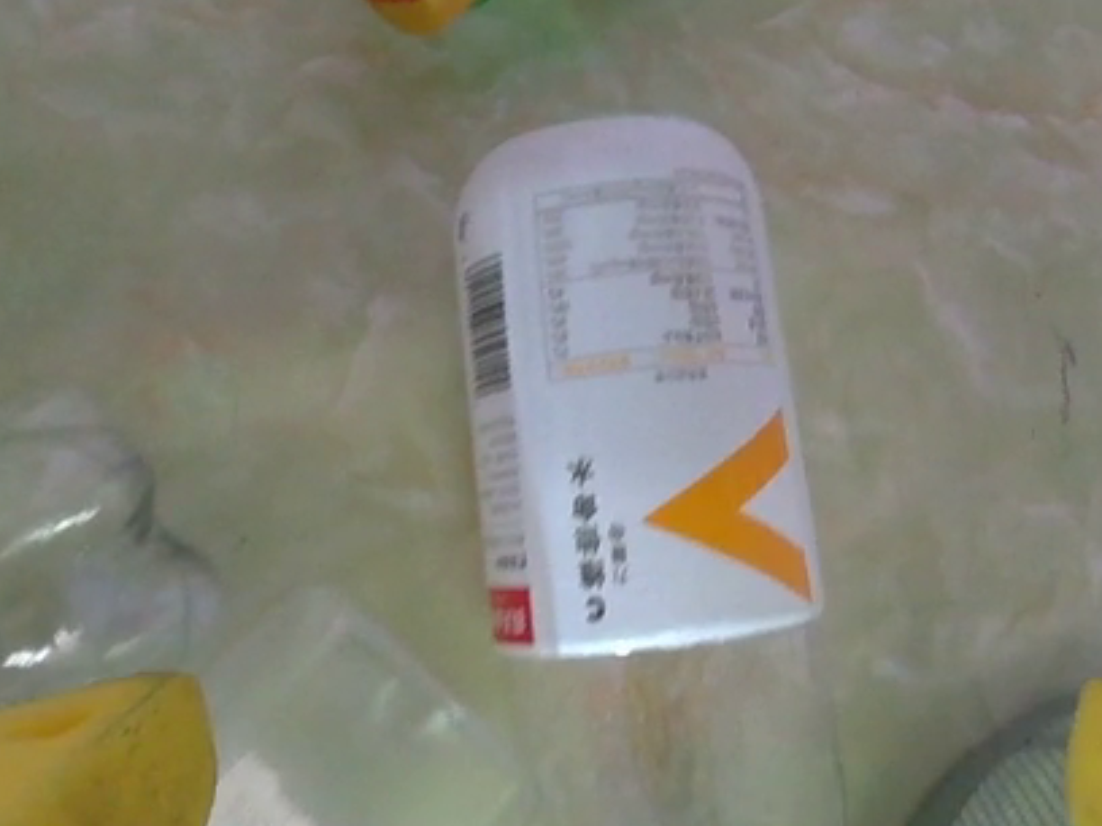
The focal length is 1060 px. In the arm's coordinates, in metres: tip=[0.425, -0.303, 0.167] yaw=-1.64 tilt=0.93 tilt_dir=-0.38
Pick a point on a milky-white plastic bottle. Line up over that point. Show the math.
Milky-white plastic bottle: pixel (641, 481)
Where the gripper would land: (377, 696)
Gap right in the picture ~ 0.033 m
Gap up in the picture ~ 0.036 m
Picture right, in the arm's axes = (cos(yaw), sin(yaw)) = (cos(-1.64), sin(-1.64)) = (-0.069, -0.998)
Picture up, in the arm's axes = (-sin(yaw), cos(yaw)) = (0.998, -0.069)
Move = gap right * picture right + gap up * picture up = 0.033 * (-0.069, -0.998) + 0.036 * (0.998, -0.069) = (0.034, -0.035) m
New position = tip + move = (0.425, -0.303) + (0.034, -0.035) = (0.459, -0.338) m
Distance to move = sqrt(0.034**2 + (-0.035)**2) = 0.049 m
Lined up before the move (within 0.02 m)? 0.049 >= 0.02, so no
